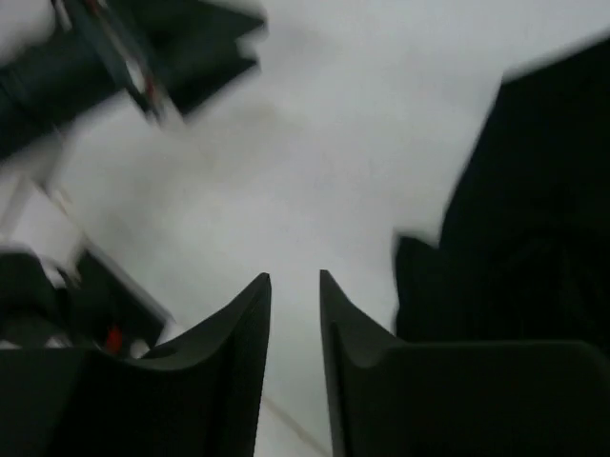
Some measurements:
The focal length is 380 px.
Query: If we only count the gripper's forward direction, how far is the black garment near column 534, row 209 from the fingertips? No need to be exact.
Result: 9 cm.
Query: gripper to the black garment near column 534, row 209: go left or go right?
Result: For the black garment near column 534, row 209, it's right.
